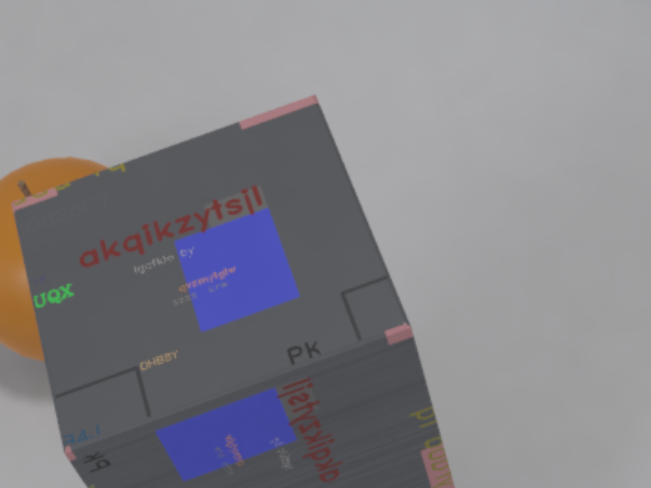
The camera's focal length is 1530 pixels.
what depth is the spot at pixel (125,156) at
I need it in mm.
Depth: 620 mm.
What depth does the camera see the box @ (241,363) at? I need it in mm.
About 312 mm from the camera.
Tell me how far into the scene the spot at pixel (24,305) sits, measured from the camera. I need it in mm.
Estimated at 516 mm.
